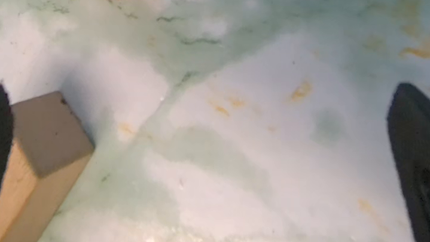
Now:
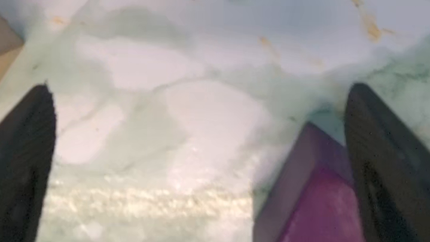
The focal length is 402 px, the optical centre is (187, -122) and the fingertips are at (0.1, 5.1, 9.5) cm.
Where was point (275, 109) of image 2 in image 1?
out of view
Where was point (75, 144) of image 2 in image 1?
out of view
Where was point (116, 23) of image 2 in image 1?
[184, 143]
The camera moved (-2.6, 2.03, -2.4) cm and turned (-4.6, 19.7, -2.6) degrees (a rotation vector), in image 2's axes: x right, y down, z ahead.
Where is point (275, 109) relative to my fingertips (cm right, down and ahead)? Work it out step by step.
In image 1: out of view, so can't triangulate
Depth ≈ 15.4 cm
Right of the camera ≈ 3.3 cm
Down from the camera ≈ 8.3 cm
Offset = (right, down, depth) - fingertips = (3.3, 8.3, 15.4) - (0.1, 5.1, 9.5) = (3.2, 3.2, 5.9) cm
Would the fingertips close on that exact spot? no
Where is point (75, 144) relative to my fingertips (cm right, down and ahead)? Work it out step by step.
In image 1: out of view, so can't triangulate
Depth ≈ 16.0 cm
Right of the camera ≈ -4.5 cm
Down from the camera ≈ 9.9 cm
Offset = (right, down, depth) - fingertips = (-4.5, 9.9, 16.0) - (0.1, 5.1, 9.5) = (-4.6, 4.8, 6.5) cm
Would the fingertips close on that exact spot? no
